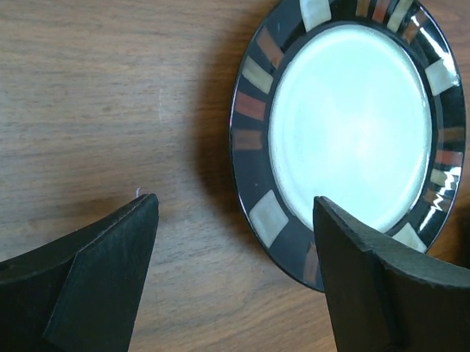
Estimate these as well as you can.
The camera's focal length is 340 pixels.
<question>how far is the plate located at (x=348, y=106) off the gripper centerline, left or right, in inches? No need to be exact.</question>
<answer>right by 3 in</answer>
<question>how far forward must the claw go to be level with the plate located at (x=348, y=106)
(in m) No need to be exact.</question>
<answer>about 0.11 m</answer>
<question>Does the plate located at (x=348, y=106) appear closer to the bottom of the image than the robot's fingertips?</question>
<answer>no</answer>
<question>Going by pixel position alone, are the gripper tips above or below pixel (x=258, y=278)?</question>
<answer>above</answer>
